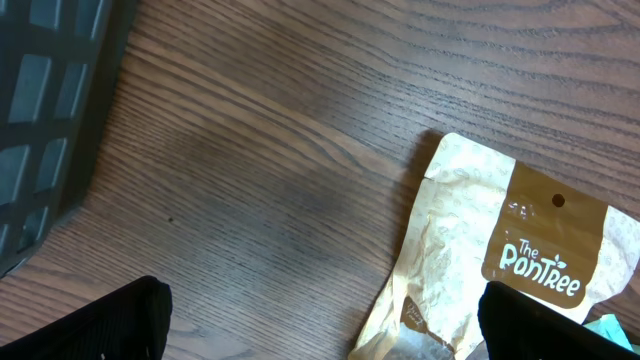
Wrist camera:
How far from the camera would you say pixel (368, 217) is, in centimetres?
About 20.8 centimetres.
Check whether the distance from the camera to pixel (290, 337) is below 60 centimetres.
Yes.
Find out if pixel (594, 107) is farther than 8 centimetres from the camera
Yes.
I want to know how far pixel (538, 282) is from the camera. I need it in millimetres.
About 175 millimetres.
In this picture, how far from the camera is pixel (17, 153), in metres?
About 0.137 metres.
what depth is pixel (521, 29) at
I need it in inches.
About 7.2 inches.
